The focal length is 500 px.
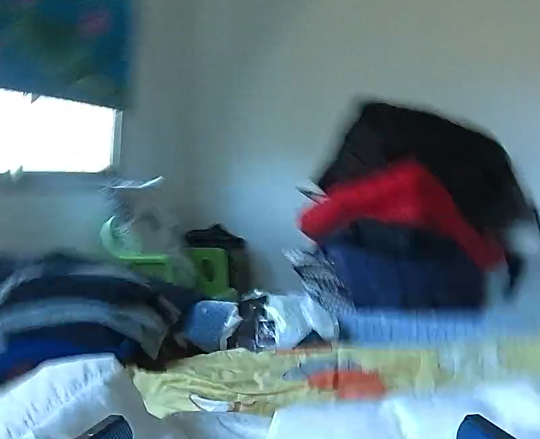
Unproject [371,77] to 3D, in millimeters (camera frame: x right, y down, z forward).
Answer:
(478, -700, 2362)

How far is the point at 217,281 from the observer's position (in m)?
2.305

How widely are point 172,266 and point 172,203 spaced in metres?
0.788

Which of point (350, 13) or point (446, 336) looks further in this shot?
point (350, 13)

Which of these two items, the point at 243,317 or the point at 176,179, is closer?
the point at 243,317

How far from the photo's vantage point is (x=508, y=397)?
0.349m

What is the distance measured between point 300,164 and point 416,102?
65.8 centimetres

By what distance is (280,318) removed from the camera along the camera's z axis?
0.768m

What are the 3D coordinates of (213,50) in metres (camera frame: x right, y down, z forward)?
(-0.337, -1.012, 2.877)

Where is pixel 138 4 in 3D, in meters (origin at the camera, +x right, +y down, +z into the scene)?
(-0.717, -1.194, 2.531)

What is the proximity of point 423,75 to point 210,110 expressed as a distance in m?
1.225

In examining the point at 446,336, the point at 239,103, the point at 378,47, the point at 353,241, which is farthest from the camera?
the point at 239,103

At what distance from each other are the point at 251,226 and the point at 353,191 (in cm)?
104.2

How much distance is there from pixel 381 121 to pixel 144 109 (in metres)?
1.343

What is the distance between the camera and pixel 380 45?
2.337 metres

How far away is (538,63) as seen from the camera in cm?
194.8

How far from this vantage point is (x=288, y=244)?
2.570 metres

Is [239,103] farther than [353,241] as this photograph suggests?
Yes

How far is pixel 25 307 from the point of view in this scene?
1.813ft

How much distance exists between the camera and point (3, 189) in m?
1.890

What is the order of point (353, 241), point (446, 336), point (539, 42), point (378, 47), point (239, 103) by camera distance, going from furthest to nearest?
point (239, 103) > point (378, 47) > point (539, 42) > point (353, 241) > point (446, 336)

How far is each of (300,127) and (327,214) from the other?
34.03 inches

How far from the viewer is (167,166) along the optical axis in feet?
8.977
